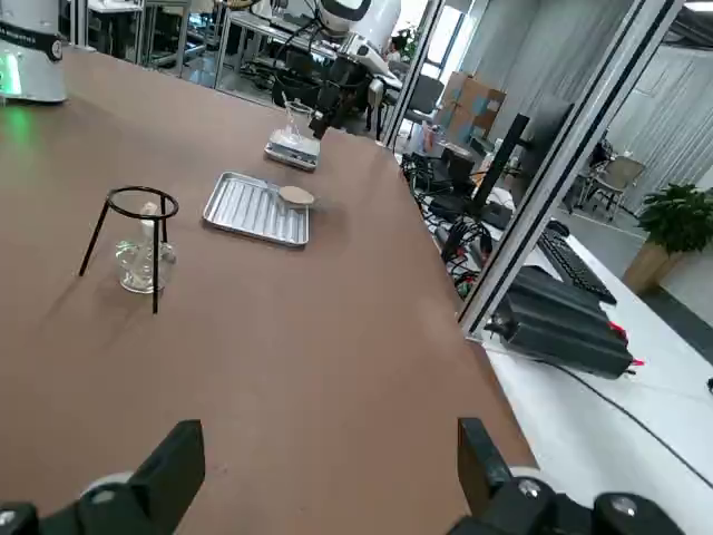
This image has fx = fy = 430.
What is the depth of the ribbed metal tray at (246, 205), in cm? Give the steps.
Real size ≈ 20.2 cm
Edges: (210, 195), (308, 223)
Size in pixels = √((308 − 210)² + (223 − 195)²) = 102 px
Depth = focal length × real size / size in pixels = 430 × 20.2 / 102 = 85.2 cm
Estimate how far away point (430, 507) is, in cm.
45.3
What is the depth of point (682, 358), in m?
1.028
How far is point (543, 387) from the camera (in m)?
0.722
